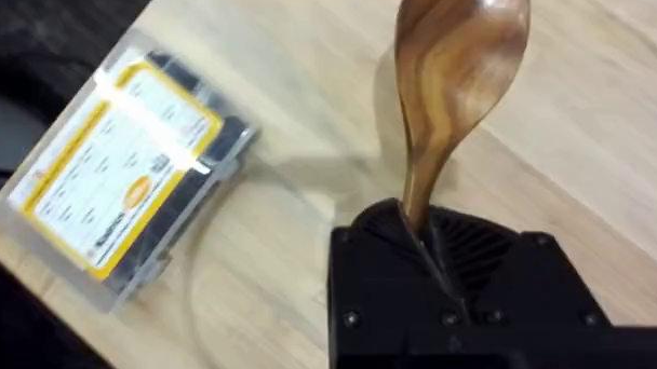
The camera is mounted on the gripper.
In this picture, how far from the camera is the spot at (312, 160) (cm)? Roughly is fine. Number only. Answer: 35
Of the spot at (108, 43) and the spot at (233, 333), which one is farther from the camera? Answer: spot at (108, 43)
how far is the spot at (242, 218) from the spot at (108, 43) in real life
(Unit: cm) Roughly is fine. Number only. Answer: 143
From the camera, how far is the spot at (566, 218) (cm)? Roughly is fine. Number only. Answer: 33
How much distance separates the camera from the spot at (188, 5) (cm)? Roughly is fine. Number only. Answer: 37
Can you tell how far the spot at (283, 275) is from the camera (cm)? Roughly is fine. Number only. Answer: 34
what is distance of the spot at (242, 218) to the camera
(Unit: cm) Roughly is fine. Number only. Answer: 35
